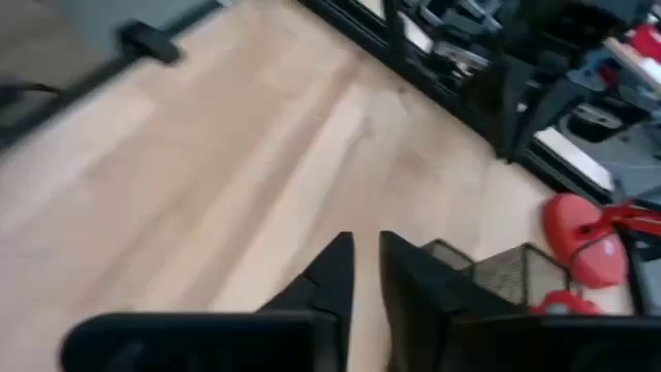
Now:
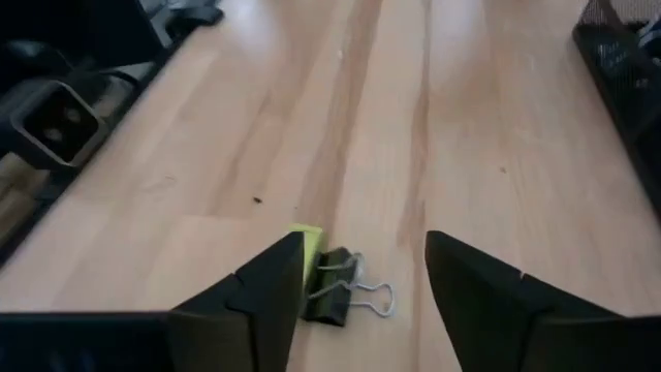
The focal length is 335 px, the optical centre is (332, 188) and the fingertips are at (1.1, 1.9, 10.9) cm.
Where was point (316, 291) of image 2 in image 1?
out of view
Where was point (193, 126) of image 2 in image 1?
[96, 195]
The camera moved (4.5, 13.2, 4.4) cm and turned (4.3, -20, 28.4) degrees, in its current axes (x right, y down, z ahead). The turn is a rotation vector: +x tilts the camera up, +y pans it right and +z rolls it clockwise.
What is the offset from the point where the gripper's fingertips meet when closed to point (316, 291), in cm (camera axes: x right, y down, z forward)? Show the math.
Match in image 1: out of view, so can't triangulate
Depth ≈ 15.4 cm
Right of the camera = (x − centre x) × depth / focal length = (316 − 332) × 15.4 / 335 = -0.7 cm
Down from the camera = (y − centre y) × depth / focal length = (291 − 188) × 15.4 / 335 = 4.7 cm
From the fingertips = (right, down, depth) − fingertips = (-0.7, 4.7, 15.4) − (1.1, 1.9, 10.9) = (-1.8, 2.8, 4.5) cm
Between the fingers? no
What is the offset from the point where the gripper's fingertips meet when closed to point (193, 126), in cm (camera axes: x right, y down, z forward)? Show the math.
Match in image 1: (96, 195)
Lens distortion: small
With the camera's turn undone = (96, 195) rotated by (-4.3, 20, -28.4) degrees = (267, 287)
Shift in y = 287 − 126 = 161 px
Pixels from centre = 287 − 188 = 99 px
Depth = (focal length × move down − pixels from centre × move ahead) / shift = (335 × 13.2 − 99 × 4.4) / 161 = (4422 − 435.6) / 161 = 3986.4 / 161 = 24.8 cm
Right of the camera = (x − centre x) × depth / focal length = (193 − 332) × 24.8 / 335 = -10.3 cm
Down from the camera = (y − centre y) × depth / focal length = (126 − 188) × 24.8 / 335 = -4.6 cm
From the fingertips = (right, down, depth) − fingertips = (-10.3, -4.6, 24.8) − (1.1, 1.9, 10.9) = (-11.4, -6.5, 13.9) cm
Between the fingers? no
